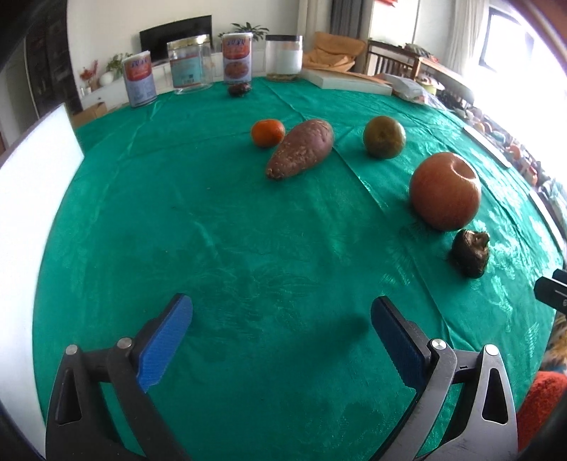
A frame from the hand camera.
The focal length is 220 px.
Question: Depth of the greenish round fruit at pixel (383,137) from the viewer? Use inches.
Answer: 7.5

Question: At what distance from the camera does the bare green tablecloth at pixel (220,227) appear? Use inches.
Answer: 5.8

Question: Depth-wise, how much farther is the small orange at pixel (268,132) than the spot at (445,230)? Use inches.
Answer: 2.0

Question: How far would I have to move to get from the sweet potato at pixel (301,148) to the bare green tablecloth at pixel (220,227) in a straight line? Use inches.
Answer: 3.4

Question: depth of the sweet potato at pixel (301,148)
Use inches.
Answer: 6.4

Question: Along the optical axis, what's the offset from the big red apple at pixel (445,192) to the spot at (360,180)? Use inches.
Answer: 2.4

Question: Say the depth of the spot at (363,310). Use inches.
Answer: 4.5

